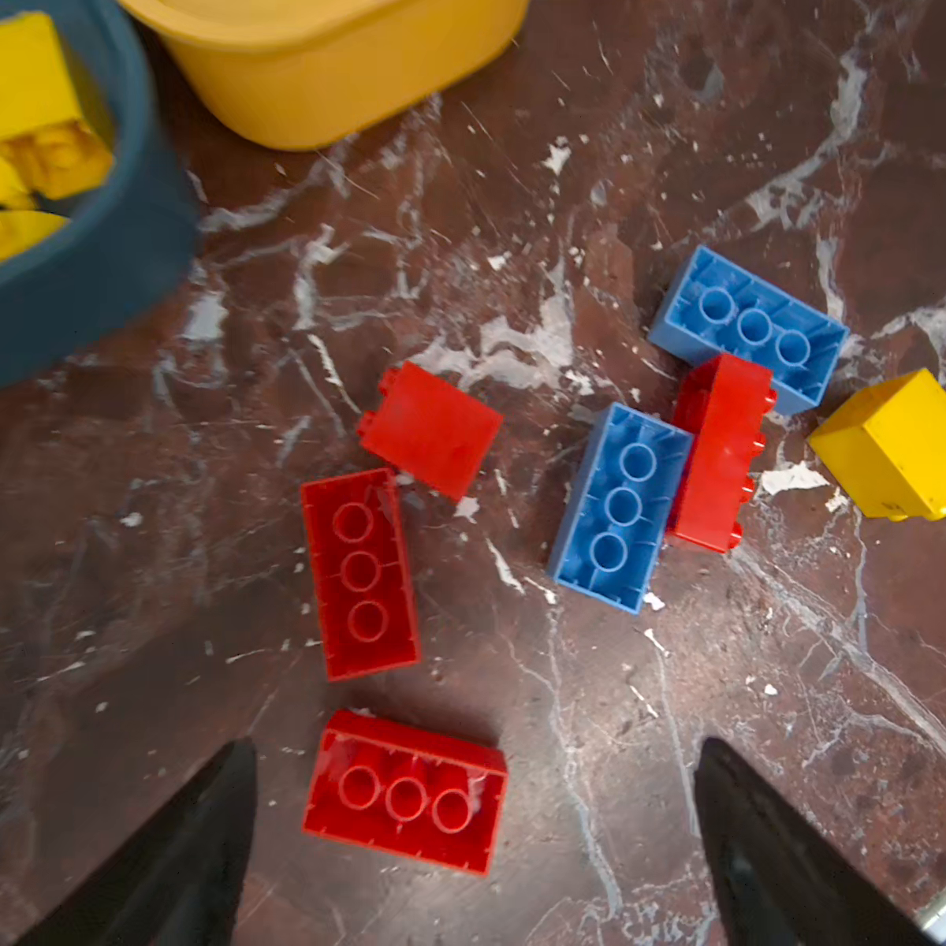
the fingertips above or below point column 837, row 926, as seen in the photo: above
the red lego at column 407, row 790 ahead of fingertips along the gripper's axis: 5.4 centimetres
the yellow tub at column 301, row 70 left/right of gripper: left
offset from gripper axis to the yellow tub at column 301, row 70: left by 5.2 centimetres and up by 11.8 centimetres
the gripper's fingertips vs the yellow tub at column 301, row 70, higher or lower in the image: lower
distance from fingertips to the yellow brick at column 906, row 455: 18.7 centimetres
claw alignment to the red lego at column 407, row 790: left by 2.1 centimetres and down by 8.3 centimetres
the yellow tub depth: 16.6 centimetres
